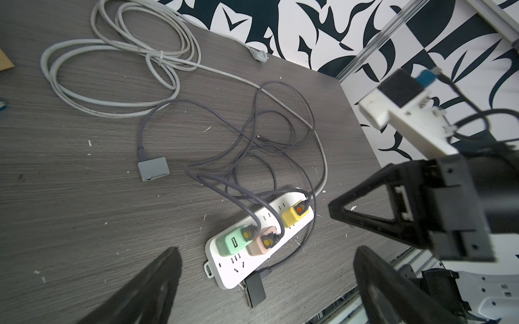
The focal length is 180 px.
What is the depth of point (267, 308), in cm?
30.3
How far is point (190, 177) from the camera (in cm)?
32.6
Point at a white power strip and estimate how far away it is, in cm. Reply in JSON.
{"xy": [229, 269], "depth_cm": 27.5}
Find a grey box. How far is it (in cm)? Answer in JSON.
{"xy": [154, 169], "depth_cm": 29.1}
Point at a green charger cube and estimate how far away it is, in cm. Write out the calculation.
Location: (231, 242)
Edge pixels: (229, 232), (239, 250)
Apparent size = √((239 − 229)² + (250 − 232)²) = 21 px
Real size ≈ 2.7 cm
Distance from the camera = focal length × real size / apparent size = 180 × 2.7 / 21 = 23.1 cm
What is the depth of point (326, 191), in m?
0.50
